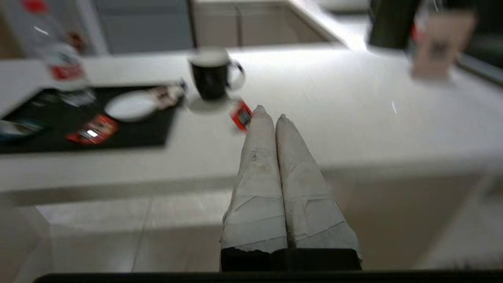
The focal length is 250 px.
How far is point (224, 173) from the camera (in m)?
0.399
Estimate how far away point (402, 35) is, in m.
0.816
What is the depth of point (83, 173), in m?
0.405
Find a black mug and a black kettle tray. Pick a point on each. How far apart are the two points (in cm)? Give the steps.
Black mug: at (212, 63), depth ≈ 52.6 cm
Black kettle tray: at (63, 118), depth ≈ 52.5 cm
Offset across the image ≈ 33.0 cm
Depth offset = 52.6 − 52.5 = 0.1 cm
Total distance = √(offset across the image² + depth offset²) = √(33.0² + 0.1²) = 33.0 cm
